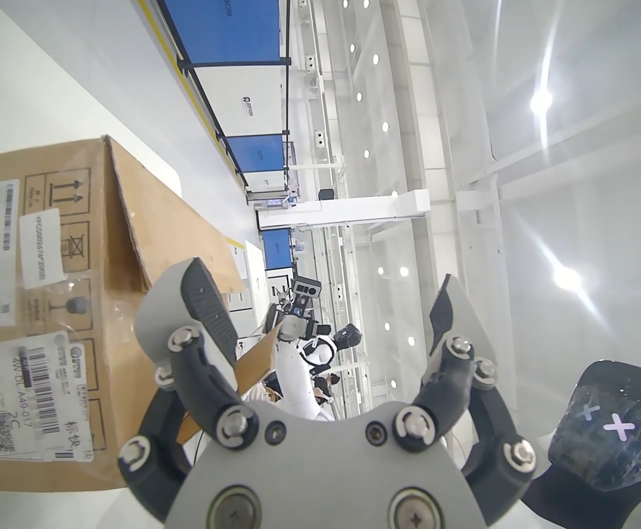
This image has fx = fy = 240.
In the comparison between the spot at pixel (523, 350) and the spot at pixel (448, 369), the closer to the camera is the spot at pixel (448, 369).
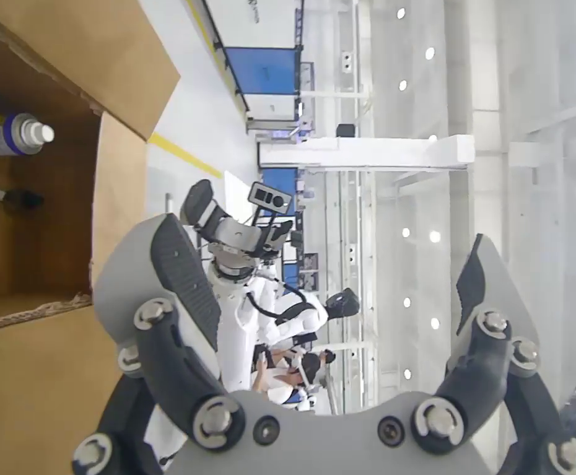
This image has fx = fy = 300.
In the comparison between the spot at pixel (160, 143) and the spot at pixel (279, 412), the closer to the camera is the spot at pixel (279, 412).
